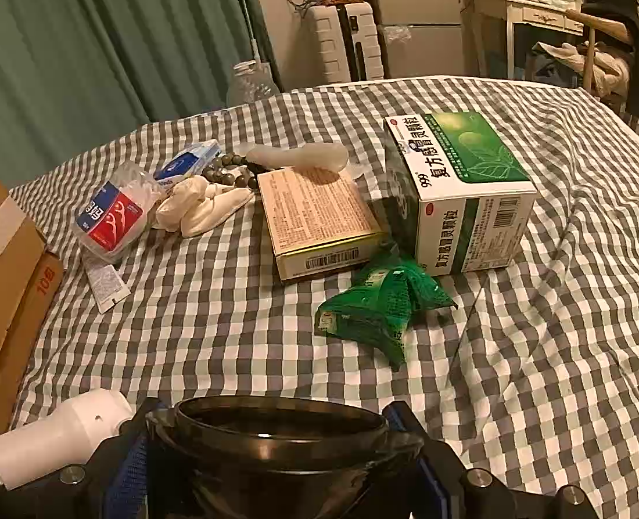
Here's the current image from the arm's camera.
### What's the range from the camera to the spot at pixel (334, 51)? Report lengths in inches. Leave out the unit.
55.2

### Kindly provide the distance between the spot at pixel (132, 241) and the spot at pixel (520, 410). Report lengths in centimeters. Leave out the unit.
33.8

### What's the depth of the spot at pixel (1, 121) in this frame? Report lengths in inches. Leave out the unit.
33.0

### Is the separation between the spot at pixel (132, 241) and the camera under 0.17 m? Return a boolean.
false

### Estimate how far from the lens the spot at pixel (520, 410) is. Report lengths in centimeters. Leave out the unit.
16.3

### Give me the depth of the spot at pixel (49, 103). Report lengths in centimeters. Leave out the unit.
110.6

